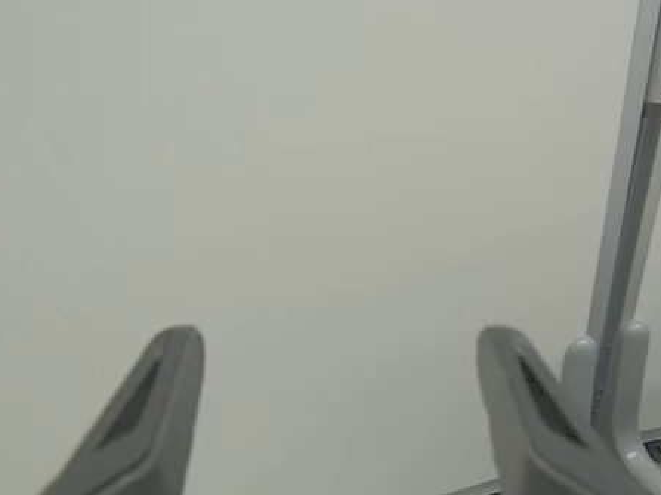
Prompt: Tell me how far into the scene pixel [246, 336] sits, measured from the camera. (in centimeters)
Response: Maybe 62.1 cm.

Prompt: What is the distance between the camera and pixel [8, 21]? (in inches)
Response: 19.0 in from the camera.

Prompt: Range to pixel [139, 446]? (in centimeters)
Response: I'd say 8.3 cm.

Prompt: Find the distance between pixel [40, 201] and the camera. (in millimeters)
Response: Looks like 525 mm.

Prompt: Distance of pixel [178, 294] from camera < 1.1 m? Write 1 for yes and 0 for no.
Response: 1

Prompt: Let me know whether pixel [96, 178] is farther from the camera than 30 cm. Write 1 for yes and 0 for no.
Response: 1

